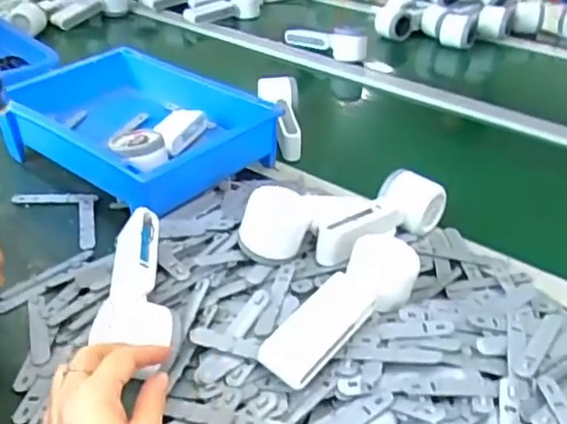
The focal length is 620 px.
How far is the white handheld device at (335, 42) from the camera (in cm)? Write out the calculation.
Endpoints: (283, 39), (367, 47)
Actual span ≈ 15.3 cm
Apparent span = √((367 − 283)² + (47 − 39)²) = 84 px
Depth = focal length × actual span / apparent span = 620 × 15.3 / 84 = 112.9 cm
